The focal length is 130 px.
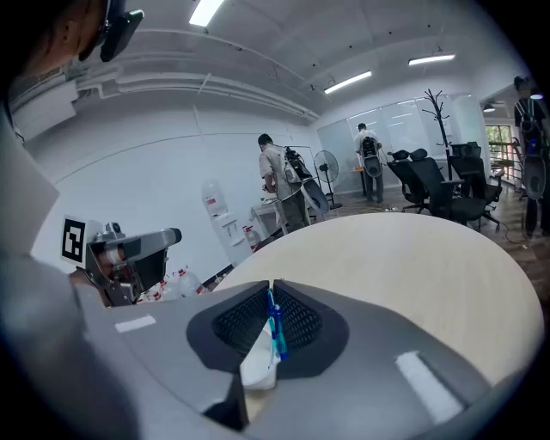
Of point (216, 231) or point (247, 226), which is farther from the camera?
point (247, 226)

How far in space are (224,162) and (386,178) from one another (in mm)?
4362

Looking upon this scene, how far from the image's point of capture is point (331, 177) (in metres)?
3.041

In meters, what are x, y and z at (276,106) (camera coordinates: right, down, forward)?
(0.047, -2.531, 2.408)

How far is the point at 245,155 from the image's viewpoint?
223.9 cm

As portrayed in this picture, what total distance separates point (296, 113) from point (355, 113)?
6.270 feet

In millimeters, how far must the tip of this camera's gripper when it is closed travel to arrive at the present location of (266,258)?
466

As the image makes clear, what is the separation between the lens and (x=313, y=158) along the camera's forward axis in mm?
3795

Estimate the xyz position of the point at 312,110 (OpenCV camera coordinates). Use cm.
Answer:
(133.3, -375.5, 368.1)

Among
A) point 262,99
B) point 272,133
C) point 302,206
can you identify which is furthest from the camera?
point 272,133

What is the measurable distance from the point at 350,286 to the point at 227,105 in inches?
121.74

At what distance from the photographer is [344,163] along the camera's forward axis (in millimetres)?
3836

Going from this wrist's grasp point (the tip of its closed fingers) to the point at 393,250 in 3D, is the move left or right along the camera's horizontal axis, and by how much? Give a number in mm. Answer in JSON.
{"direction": "right", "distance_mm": 400}

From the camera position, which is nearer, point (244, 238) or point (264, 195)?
point (244, 238)

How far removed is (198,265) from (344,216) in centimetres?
280.0

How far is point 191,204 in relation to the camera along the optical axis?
1635 millimetres

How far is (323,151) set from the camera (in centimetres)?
286.2

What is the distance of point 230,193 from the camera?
6.706 ft

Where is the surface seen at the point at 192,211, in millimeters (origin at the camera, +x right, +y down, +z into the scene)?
(-1148, -84, 1640)

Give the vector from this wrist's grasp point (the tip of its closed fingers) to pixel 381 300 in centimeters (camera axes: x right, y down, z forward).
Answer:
(25.6, 14.0, 11.5)

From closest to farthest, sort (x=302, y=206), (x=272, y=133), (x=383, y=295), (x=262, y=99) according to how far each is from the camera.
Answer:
1. (x=383, y=295)
2. (x=302, y=206)
3. (x=262, y=99)
4. (x=272, y=133)

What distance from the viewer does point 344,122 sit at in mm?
3277

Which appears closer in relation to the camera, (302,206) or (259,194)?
(302,206)

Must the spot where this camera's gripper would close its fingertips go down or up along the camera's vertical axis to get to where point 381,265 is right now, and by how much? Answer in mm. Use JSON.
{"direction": "down", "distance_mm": 89}

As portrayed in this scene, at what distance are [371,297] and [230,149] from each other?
97.82 inches

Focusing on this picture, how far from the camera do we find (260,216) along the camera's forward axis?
2.383 m

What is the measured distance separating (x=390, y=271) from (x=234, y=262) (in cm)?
193.2
